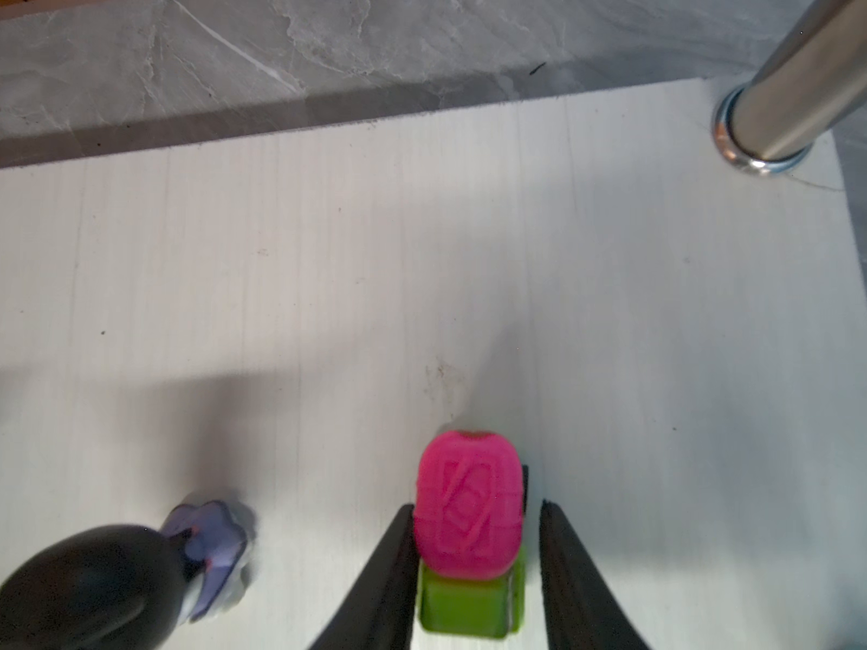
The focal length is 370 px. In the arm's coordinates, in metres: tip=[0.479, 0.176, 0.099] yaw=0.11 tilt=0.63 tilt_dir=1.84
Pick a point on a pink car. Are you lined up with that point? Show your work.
Pink car: at (465, 489)
Going straight down, the gripper lands at: (474, 522)
Gap right in the image ≈ 0.000 m
Gap up in the image ≈ 0.011 m
Image right, in the arm's axes = (cos(yaw), sin(yaw)) = (cos(0.11), sin(0.11)) = (0.994, 0.110)
Image up, in the arm's axes = (-sin(yaw), cos(yaw)) = (-0.110, 0.994)
Move = gap right × image right + gap up × image up = 0.000 × (0.994, 0.110) + 0.011 × (-0.110, 0.994) = (-0.001, 0.011) m
New position = tip + move = (0.479, 0.176) + (-0.001, 0.011) = (0.478, 0.187) m
Distance to move = √((-0.001)² + 0.011²) = 0.011 m
Lined up (within 0.02 m)? 0.011 < 0.02, so yes
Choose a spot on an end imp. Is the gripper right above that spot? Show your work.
End imp: at (112, 574)
Going straight down, the gripper lands at: (474, 522)
Gap right in the image ≈ -0.076 m
Gap up in the image ≈ -0.005 m
Image right, in the arm's axes = (cos(yaw), sin(yaw)) = (cos(0.11), sin(0.11)) = (0.994, 0.110)
Image up, in the arm's axes = (-sin(yaw), cos(yaw)) = (-0.110, 0.994)
Move = gap right × image right + gap up × image up = -0.076 × (0.994, 0.110) + (-0.005) × (-0.110, 0.994) = (-0.075, -0.013) m
New position = tip + move = (0.479, 0.176) + (-0.075, -0.013) = (0.404, 0.163) m
Distance to move = √((-0.075)² + (-0.013)²) = 0.076 m
Lined up (within 0.02 m)? 0.076 ≥ 0.02, so no
